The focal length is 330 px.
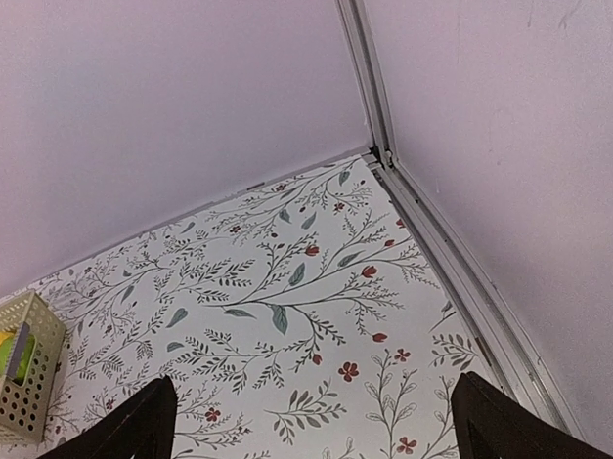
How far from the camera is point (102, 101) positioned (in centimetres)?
39.7

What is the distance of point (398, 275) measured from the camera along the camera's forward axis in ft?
1.018

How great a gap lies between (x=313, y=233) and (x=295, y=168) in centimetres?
17.5

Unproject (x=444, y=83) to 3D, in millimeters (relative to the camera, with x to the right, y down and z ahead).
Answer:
(127, -135, 271)

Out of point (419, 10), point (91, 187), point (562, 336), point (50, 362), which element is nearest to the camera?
point (562, 336)

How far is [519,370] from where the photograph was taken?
21.6cm

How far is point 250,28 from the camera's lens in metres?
0.386

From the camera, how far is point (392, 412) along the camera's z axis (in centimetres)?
21.9

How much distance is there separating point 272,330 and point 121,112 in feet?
1.223

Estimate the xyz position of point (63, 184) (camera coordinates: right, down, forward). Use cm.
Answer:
(-41.0, -7.6, 45.6)

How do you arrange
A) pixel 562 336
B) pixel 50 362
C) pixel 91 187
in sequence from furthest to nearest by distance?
pixel 91 187 → pixel 50 362 → pixel 562 336

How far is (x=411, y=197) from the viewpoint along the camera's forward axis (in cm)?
41.6

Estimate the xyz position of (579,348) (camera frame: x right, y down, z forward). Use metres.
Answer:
(0.200, 0.088, 0.177)

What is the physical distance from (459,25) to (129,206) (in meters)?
0.531

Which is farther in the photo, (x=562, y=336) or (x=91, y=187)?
(x=91, y=187)

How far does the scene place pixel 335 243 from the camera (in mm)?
368

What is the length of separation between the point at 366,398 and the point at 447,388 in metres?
0.063

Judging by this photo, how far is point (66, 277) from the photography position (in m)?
0.502

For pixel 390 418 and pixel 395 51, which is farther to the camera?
pixel 395 51

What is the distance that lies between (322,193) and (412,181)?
130 mm

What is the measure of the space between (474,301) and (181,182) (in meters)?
0.447

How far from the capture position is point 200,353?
1.019 feet
